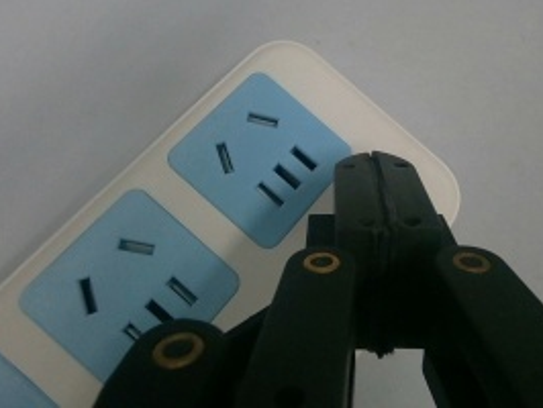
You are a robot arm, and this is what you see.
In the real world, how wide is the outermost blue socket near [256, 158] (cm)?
3.4 cm.

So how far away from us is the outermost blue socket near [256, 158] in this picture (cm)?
11.1 cm.

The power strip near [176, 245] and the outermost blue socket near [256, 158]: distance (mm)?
28 mm.

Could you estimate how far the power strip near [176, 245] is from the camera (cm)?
10.1 cm.

